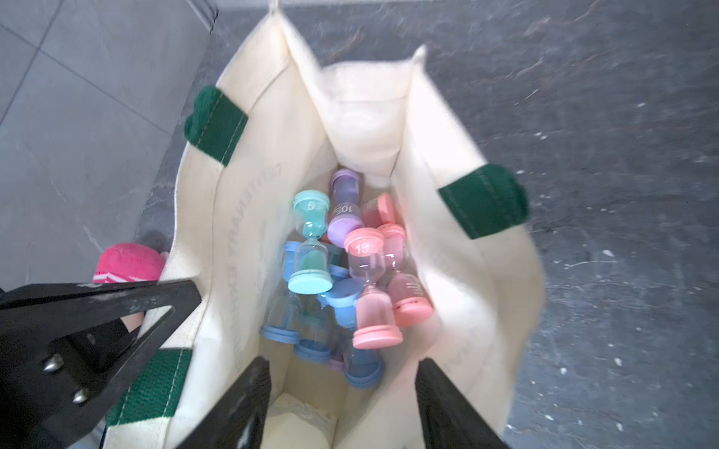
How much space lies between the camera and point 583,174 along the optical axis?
306 mm

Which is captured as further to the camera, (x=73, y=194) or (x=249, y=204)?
(x=73, y=194)

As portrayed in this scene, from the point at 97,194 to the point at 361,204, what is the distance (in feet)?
1.647

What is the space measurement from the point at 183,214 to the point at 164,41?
22.60 inches

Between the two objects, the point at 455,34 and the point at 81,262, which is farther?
the point at 81,262

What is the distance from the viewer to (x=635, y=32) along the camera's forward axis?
0.324 metres

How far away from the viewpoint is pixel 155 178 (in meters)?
0.504

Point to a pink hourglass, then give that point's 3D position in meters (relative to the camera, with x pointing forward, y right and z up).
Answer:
(369, 288), at (0.245, 0.021, -0.057)

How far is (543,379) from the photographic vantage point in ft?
0.896

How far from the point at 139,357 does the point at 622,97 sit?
53.3 cm

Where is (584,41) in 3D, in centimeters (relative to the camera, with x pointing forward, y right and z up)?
(33.8, 31.8, 23.0)

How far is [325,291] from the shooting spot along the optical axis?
0.869ft

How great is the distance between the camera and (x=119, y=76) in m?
0.466

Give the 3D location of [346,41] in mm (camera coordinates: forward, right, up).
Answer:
(444, -3, 303)

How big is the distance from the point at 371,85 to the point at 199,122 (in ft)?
0.357

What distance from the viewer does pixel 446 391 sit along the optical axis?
0.079m

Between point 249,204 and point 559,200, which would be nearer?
point 249,204

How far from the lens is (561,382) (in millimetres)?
269
